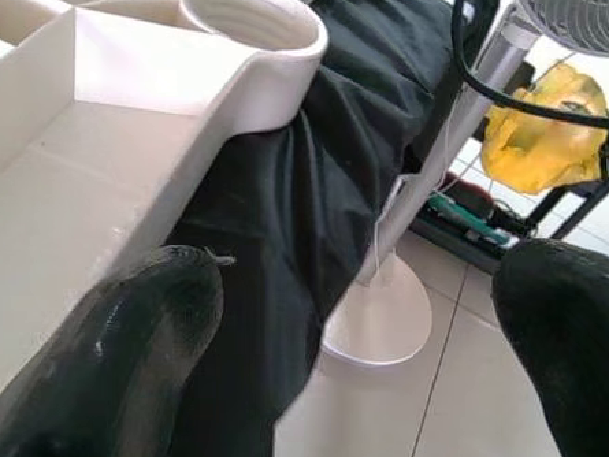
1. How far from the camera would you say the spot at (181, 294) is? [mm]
82 mm
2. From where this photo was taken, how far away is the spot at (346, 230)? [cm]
19.7 cm
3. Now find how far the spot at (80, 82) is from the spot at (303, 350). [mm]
109 mm
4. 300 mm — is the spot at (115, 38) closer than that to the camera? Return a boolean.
true
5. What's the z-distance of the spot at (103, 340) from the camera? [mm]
65 mm
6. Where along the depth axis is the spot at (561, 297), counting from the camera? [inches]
3.2 in
